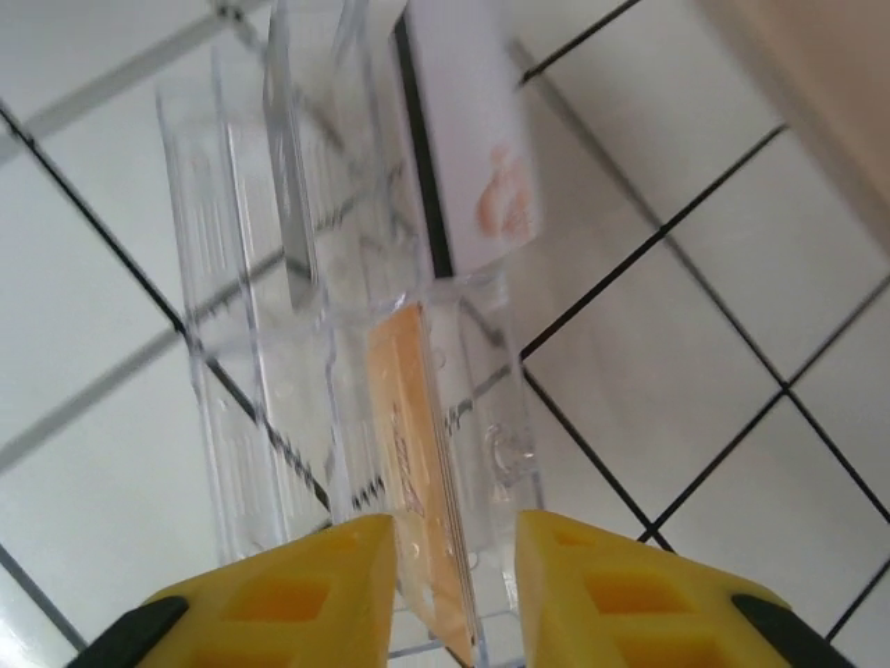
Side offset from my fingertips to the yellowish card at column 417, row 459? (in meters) left 0.010 metres
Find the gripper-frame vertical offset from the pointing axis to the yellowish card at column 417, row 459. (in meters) down 0.024 metres
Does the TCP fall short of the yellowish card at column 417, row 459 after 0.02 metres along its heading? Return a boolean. true
